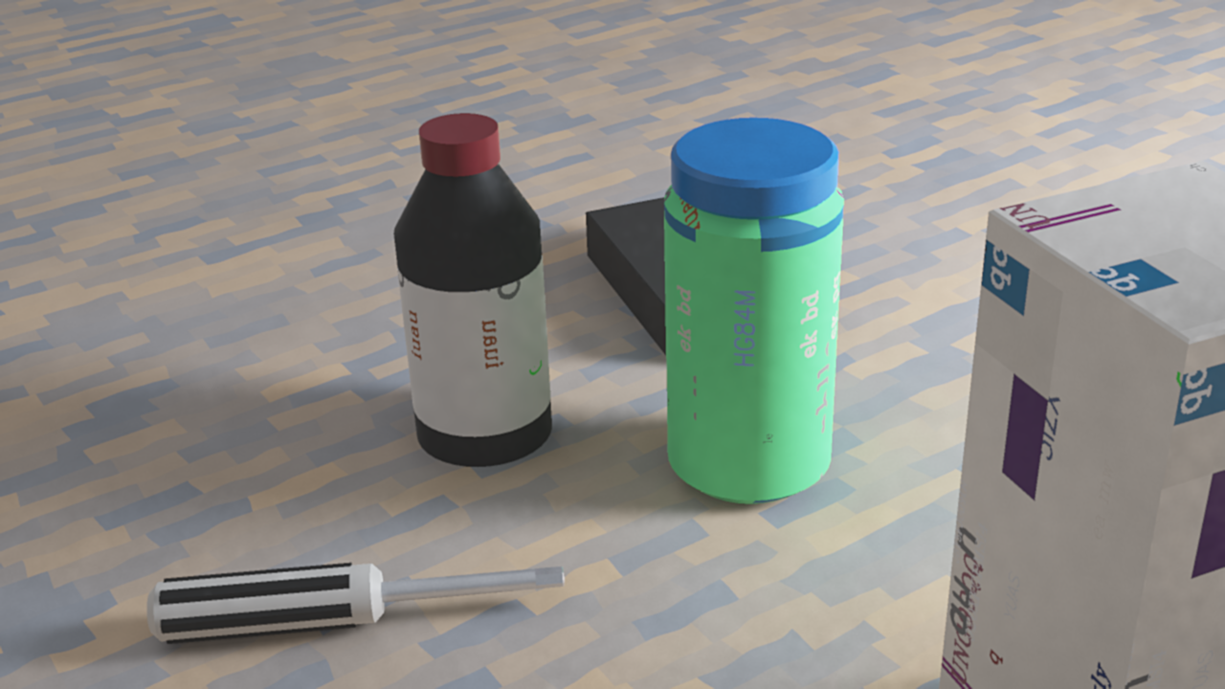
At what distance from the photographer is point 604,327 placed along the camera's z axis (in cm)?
71.7

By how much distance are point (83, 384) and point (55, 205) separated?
20.3 cm

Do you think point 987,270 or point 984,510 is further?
point 984,510

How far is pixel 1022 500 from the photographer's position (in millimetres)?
419

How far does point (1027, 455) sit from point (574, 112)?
0.58 metres

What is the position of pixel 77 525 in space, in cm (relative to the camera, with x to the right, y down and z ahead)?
(-20.8, 7.0, 59.7)

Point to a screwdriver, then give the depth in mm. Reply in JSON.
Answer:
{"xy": [306, 598], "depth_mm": 528}

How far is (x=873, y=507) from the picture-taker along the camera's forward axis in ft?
1.94

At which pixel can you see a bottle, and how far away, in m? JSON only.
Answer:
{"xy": [473, 300], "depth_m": 0.584}

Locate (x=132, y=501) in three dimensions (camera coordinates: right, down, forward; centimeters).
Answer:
(-19.0, 6.2, 61.0)

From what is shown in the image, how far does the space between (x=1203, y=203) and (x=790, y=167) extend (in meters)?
0.16

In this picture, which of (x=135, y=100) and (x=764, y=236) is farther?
(x=135, y=100)

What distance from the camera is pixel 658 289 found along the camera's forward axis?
0.69 meters

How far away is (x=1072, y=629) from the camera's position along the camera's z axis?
1.348ft

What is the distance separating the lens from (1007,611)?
44.0 cm

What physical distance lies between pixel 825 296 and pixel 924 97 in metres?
0.43

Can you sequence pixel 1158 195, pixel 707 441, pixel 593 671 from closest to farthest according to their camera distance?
1. pixel 1158 195
2. pixel 593 671
3. pixel 707 441

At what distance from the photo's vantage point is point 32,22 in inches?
44.44

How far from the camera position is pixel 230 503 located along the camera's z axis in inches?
23.89
